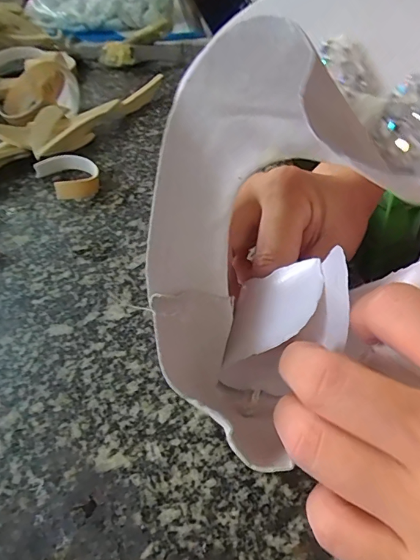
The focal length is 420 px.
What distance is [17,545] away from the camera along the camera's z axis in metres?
0.16

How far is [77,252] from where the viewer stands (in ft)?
0.93

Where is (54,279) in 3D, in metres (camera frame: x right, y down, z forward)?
(-0.093, 0.000, 0.265)

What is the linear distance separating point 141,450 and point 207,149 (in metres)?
0.12

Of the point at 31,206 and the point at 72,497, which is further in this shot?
the point at 31,206

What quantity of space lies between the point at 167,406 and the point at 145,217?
6.04 inches

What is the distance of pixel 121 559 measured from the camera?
0.15 m

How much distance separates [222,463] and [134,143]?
30.8cm

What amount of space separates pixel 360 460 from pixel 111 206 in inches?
10.29

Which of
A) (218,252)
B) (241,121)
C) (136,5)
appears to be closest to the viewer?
(241,121)

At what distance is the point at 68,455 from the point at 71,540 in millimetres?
34

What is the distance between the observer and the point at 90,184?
1.082ft

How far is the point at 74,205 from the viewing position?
0.32m

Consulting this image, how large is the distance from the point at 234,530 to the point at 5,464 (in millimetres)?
98

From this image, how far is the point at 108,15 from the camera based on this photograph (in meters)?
0.71

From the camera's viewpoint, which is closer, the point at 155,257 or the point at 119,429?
the point at 155,257

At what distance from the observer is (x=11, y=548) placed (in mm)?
155

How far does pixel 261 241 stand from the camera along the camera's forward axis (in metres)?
0.19

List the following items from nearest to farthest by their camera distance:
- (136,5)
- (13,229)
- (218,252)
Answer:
(218,252)
(13,229)
(136,5)

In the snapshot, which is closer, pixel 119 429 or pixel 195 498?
pixel 195 498

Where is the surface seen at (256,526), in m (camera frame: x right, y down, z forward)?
(0.017, 0.091, 0.151)

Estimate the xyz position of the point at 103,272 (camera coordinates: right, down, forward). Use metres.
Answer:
(-0.064, -0.004, 0.266)

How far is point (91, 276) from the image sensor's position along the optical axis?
26.4cm
